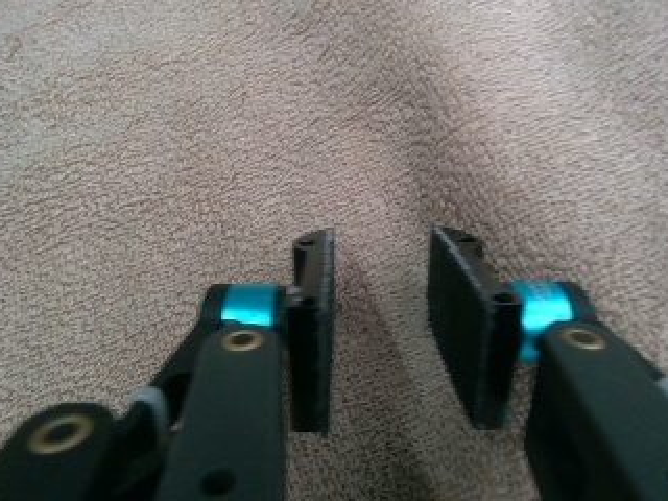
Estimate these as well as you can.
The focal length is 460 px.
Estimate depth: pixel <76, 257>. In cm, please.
It's about 14.9 centimetres away.

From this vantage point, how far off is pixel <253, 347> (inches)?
I'd estimate 2.7 inches.

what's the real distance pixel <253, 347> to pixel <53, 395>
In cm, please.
About 9.1 centimetres.

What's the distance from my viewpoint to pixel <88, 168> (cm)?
Pixel <88, 168> sits about 16.2 centimetres away.

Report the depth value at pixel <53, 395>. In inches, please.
About 4.9 inches from the camera.

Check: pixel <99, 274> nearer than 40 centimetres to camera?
Yes

